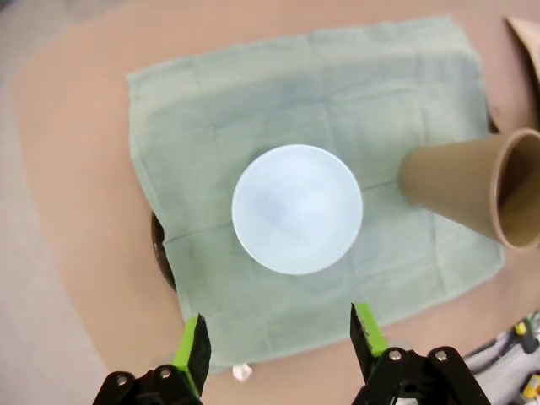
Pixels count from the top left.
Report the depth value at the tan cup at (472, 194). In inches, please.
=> Approximately 7.1 in.
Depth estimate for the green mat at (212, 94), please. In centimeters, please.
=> Its depth is about 27.7 cm.
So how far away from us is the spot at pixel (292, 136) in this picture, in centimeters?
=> Depth: 30.2 cm.
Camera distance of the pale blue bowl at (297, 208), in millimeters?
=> Looks like 284 mm.
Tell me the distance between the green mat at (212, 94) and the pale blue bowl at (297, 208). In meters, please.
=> ~0.137 m
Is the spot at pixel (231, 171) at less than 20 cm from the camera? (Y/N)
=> N
